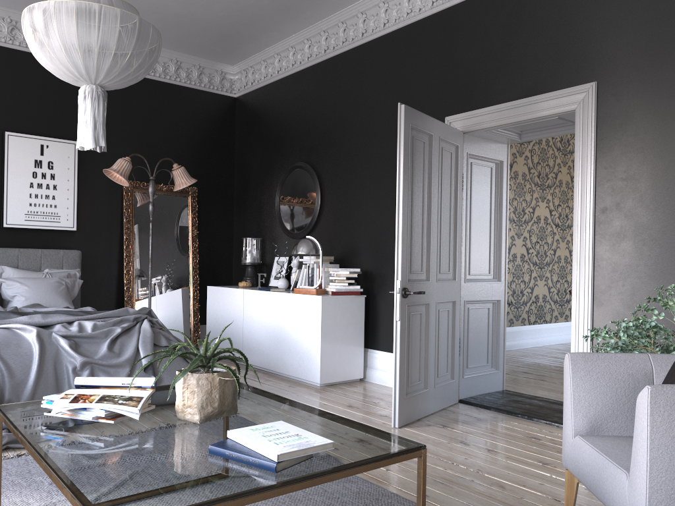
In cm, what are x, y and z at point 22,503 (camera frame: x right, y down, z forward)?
(-152, 115, 282)

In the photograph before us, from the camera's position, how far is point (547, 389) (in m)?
5.73

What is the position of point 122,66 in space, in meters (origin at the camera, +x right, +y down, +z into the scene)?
(-1.26, -1.16, 3.42)

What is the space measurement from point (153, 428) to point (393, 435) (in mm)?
889

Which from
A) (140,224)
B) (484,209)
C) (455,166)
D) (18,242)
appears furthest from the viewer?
(140,224)

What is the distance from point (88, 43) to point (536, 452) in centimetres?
365

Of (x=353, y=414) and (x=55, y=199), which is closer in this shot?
(x=353, y=414)

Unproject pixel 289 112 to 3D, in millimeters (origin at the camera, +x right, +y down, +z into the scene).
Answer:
(-599, -1885, 7226)

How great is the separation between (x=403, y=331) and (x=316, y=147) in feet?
10.4

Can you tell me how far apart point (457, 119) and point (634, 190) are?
1.70m

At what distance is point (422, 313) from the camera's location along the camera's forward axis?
4.56 metres

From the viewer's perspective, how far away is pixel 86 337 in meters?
4.46

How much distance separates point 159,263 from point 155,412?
5339mm

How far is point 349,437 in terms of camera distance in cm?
210

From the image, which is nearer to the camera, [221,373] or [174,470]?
[174,470]

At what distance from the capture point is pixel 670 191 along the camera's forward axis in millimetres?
3787

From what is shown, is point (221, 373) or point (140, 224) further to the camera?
point (140, 224)

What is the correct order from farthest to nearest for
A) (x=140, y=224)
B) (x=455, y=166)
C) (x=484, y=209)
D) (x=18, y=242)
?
1. (x=140, y=224)
2. (x=18, y=242)
3. (x=484, y=209)
4. (x=455, y=166)

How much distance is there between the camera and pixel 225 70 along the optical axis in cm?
805

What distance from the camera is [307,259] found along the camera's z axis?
627 centimetres

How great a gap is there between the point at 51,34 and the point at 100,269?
4329 millimetres

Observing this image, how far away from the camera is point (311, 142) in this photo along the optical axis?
6853mm

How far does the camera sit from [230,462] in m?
1.82
